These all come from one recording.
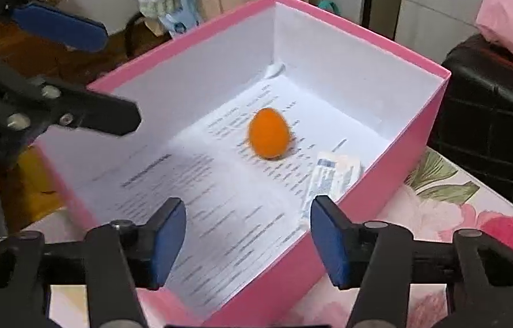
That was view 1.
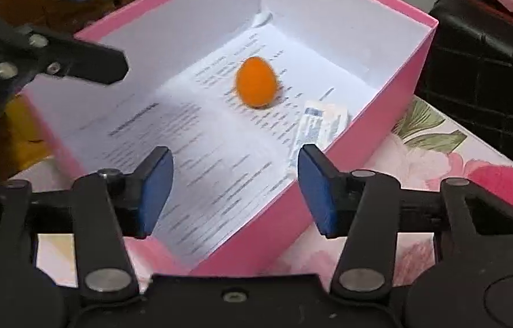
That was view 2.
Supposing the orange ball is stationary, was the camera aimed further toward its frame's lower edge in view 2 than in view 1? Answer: yes
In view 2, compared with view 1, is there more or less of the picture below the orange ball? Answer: more
